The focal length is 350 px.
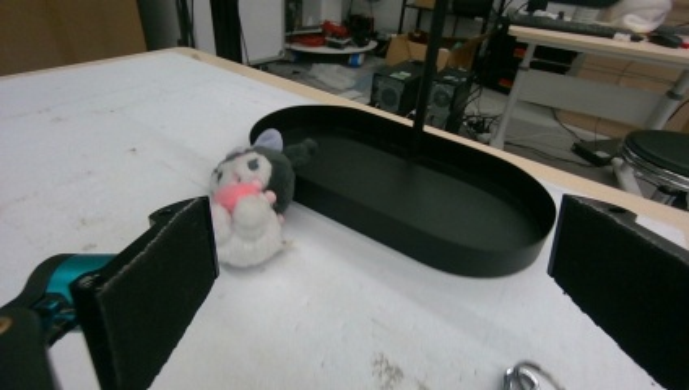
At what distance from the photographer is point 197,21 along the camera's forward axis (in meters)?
1.73

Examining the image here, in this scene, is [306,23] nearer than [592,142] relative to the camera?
No

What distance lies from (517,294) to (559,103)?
1.73 meters

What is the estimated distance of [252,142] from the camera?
35.8 cm

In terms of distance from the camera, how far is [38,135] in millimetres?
375

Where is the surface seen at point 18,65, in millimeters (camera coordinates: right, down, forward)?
(-1397, -553, 1510)

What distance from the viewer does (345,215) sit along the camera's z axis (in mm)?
290

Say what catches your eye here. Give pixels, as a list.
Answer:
- small metal ring [524, 376]

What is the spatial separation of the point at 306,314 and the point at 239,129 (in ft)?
0.89

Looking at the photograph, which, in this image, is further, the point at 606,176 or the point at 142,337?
the point at 606,176

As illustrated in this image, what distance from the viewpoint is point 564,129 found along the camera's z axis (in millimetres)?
2226

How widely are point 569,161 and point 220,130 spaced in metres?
1.98

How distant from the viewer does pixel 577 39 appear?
1.18m

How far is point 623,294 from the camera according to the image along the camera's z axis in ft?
0.23

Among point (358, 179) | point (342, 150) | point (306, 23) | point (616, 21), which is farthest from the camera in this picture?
point (306, 23)

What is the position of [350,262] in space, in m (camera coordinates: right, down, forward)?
(0.005, 0.051, 0.264)

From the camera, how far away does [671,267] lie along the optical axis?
62 millimetres

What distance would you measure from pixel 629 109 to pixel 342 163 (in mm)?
1683
